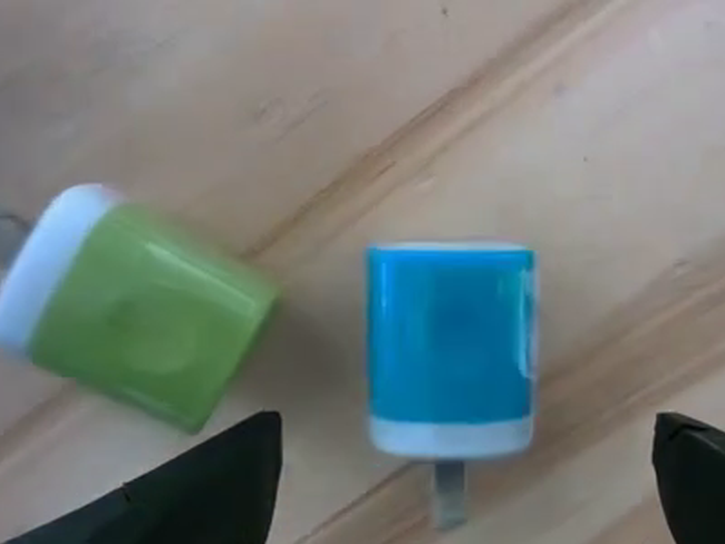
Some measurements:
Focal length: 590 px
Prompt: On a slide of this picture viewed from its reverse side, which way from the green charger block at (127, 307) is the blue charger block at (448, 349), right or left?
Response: left

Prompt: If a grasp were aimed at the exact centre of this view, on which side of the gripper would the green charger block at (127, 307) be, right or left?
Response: left

